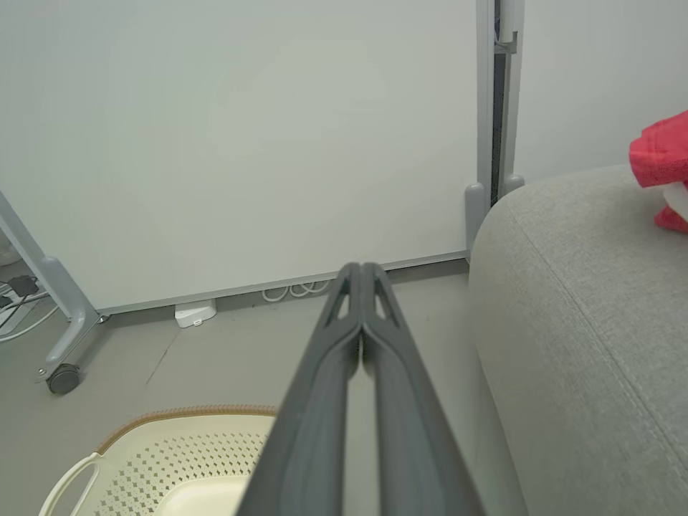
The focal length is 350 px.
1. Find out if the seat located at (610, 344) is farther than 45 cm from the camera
No.
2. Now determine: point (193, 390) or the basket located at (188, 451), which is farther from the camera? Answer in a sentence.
From the camera's viewpoint, the farther of point (193, 390) and the basket located at (188, 451) is point (193, 390).
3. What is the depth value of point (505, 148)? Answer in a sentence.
Measured from the camera, point (505, 148) is 66.3 cm away.
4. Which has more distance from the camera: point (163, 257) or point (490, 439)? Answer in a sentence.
Checking point (490, 439) against point (163, 257), the farther from the camera turns out to be point (163, 257).
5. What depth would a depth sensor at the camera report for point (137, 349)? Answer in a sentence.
Judging by eye, point (137, 349) is 85.6 cm from the camera.
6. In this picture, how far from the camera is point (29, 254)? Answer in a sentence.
In this image, the depth of point (29, 254) is roughly 79.0 cm.
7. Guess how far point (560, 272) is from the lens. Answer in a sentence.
The range from the camera to point (560, 272) is 29.5 cm.
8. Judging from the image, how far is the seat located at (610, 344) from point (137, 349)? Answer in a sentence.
The estimated distance from point (137, 349) to the seat located at (610, 344) is 93.5 cm.
